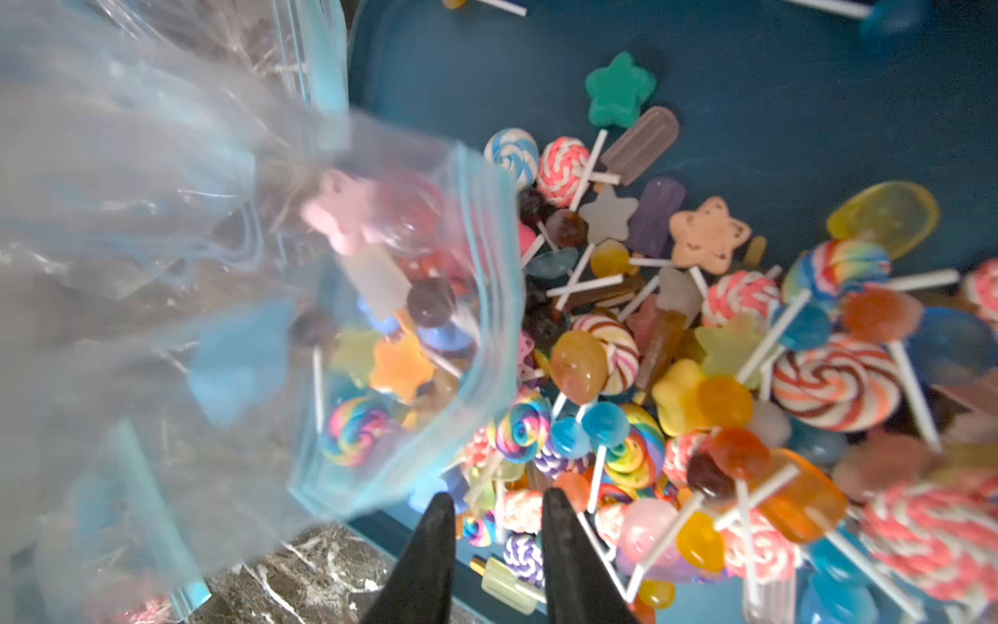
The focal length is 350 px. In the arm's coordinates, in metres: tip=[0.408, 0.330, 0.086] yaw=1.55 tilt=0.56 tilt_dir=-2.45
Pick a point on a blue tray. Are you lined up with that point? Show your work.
Blue tray: at (809, 120)
Spot straight below the gripper: (539, 446)
Gap right in the picture ≈ 0.084 m
Gap up in the picture ≈ 0.109 m
Picture right, in the arm's axes = (cos(yaw), sin(yaw)) = (cos(1.55), sin(1.55)) = (0.021, 1.000)
Picture up, in the arm's axes = (-sin(yaw), cos(yaw)) = (-1.000, 0.021)
Move = gap right × picture right + gap up × picture up = 0.084 × (0.021, 1.000) + 0.109 × (-1.000, 0.021) = (-0.107, 0.086) m
New position = tip + move = (0.408, 0.330) + (-0.107, 0.086) = (0.301, 0.416) m
Length of the move = √((-0.107)² + 0.086²) = 0.137 m
Lined up (within 0.02 m)? 0.137 ≥ 0.02, so no
